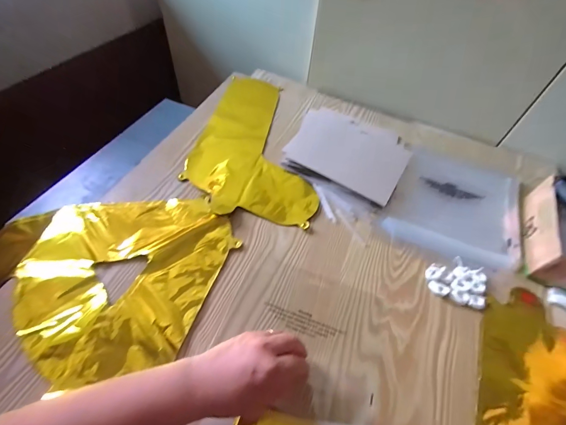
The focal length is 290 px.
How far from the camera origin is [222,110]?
0.649 meters

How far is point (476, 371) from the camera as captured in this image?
1.210 ft

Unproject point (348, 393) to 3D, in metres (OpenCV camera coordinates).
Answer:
(0.077, 0.212, 0.344)

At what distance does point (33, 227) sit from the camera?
1.497 feet

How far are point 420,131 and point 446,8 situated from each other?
0.251 metres

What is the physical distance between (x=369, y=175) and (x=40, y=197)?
57.9 centimetres

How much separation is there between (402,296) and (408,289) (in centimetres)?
1.5

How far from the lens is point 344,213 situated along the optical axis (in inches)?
19.77

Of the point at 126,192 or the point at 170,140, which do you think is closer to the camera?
the point at 126,192

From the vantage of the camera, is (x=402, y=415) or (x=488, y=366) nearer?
(x=402, y=415)

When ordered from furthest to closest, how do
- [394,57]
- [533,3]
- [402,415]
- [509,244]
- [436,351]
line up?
[394,57]
[533,3]
[509,244]
[436,351]
[402,415]

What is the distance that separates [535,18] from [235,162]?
24.82 inches

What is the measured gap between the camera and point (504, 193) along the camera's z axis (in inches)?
21.93

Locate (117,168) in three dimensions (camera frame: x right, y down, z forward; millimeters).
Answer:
(-324, -86, 574)

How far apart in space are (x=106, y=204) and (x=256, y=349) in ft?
1.185

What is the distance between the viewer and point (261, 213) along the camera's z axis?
49.3cm

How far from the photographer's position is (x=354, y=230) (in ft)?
1.592

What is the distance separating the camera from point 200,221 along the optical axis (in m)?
0.471

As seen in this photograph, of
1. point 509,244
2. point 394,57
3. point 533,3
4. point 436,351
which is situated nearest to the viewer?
point 436,351

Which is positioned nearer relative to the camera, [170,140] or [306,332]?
[306,332]

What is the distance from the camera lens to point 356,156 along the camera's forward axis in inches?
22.08

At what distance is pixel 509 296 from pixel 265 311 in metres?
0.365

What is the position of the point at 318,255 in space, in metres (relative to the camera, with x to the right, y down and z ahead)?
(0.056, 0.066, 0.456)
